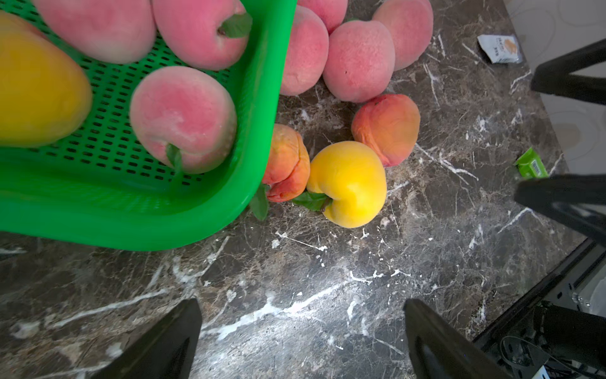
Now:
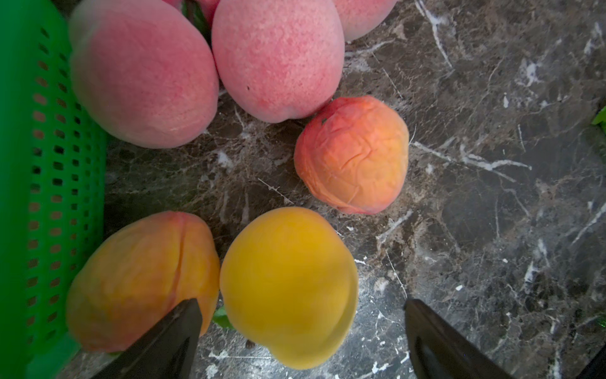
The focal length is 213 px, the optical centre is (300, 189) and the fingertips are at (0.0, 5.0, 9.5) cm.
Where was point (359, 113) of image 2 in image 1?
[401, 98]
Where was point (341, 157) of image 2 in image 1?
[390, 118]
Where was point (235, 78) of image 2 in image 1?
[340, 65]
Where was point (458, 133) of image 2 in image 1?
[439, 145]
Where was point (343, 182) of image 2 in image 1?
[387, 134]
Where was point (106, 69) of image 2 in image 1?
[299, 37]
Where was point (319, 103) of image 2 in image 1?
[375, 94]
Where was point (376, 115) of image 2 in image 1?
[409, 102]
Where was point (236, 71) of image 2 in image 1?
[343, 61]
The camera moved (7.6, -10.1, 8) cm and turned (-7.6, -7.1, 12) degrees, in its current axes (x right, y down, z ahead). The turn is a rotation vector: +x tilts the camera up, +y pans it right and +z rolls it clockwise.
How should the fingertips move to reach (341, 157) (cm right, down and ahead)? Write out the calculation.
Match in image 1: (390, 118)
Lens distortion: small
With the camera's turn undone = (390, 118) rotated by (7.6, 7.1, -12) degrees = (407, 57)
Disparity in y = 57 - 157 = -100 px
Pixels from centre = 57 - 189 = -132 px
Depth = (focal length · move down - pixels from centre · move ahead) / disparity = (213 · (-10.1) - (-132) · 8) / (-100) = (-2151.3 - (-1056)) / (-100) = -1095.3 / (-100) = 11.0 cm
Right of the camera = (x - centre x) · depth / focal length = (341 - 300) · 11.0 / 213 = 2.1 cm
Down from the camera = (y - centre y) · depth / focal length = (157 - 189) · 11.0 / 213 = -1.7 cm
From the fingertips = (right, down, depth) - fingertips = (2.1, -1.7, 11.0) - (0.0, 5.0, 9.5) = (2.1, -6.7, 1.5) cm
If I closed now, would that point be between the fingertips? no
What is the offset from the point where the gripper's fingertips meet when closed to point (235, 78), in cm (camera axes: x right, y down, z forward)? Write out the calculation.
Match in image 1: (340, 65)
Lens distortion: small
With the camera's turn undone = (340, 65) rotated by (7.6, 7.1, -12) degrees = (340, 10)
Disparity in x = 340 - 235 = 105 px
Pixels from centre = 340 - 300 = 40 px
Depth = (focal length · move right - pixels from centre · move ahead) / disparity = (213 · 7.6 - 40 · 8) / 105 = (1618.8 - 320) / 105 = 1298.8 / 105 = 12.4 cm
Right of the camera ≈ -3.8 cm
Down from the camera ≈ -6.0 cm
From the fingertips = (right, down, depth) - fingertips = (-3.8, -6.0, 12.4) - (0.0, 5.0, 9.5) = (-3.8, -11.0, 2.9) cm
If I closed now, would that point be between the fingertips? no
